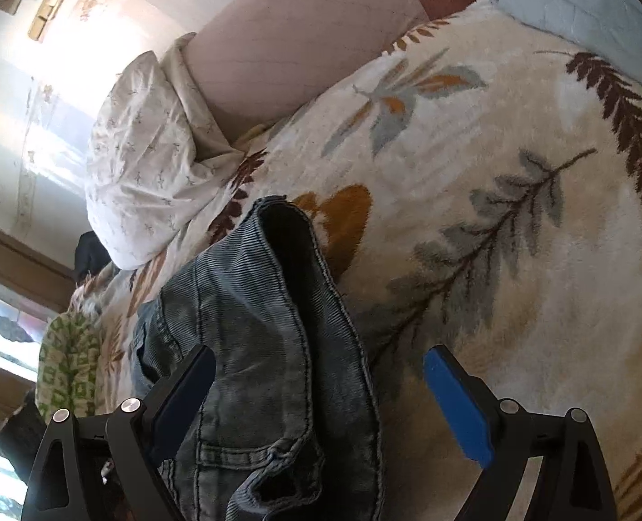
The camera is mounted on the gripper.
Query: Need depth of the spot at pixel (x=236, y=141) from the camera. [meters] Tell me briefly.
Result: The spot at pixel (x=236, y=141) is at a depth of 0.384 meters.
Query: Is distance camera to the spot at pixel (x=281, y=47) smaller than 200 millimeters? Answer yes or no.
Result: No.
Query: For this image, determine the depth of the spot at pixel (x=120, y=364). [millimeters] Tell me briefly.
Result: The range from the camera to the spot at pixel (x=120, y=364) is 378 millimeters.
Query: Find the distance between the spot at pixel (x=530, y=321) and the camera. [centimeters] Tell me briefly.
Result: The estimated depth of the spot at pixel (x=530, y=321) from the camera is 9.8 centimeters.
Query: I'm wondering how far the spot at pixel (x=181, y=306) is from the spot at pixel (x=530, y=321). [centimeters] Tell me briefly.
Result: Between the spot at pixel (x=530, y=321) and the spot at pixel (x=181, y=306), the distance is 19.8 centimeters.
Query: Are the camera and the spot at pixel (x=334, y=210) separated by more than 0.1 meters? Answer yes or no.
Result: Yes.
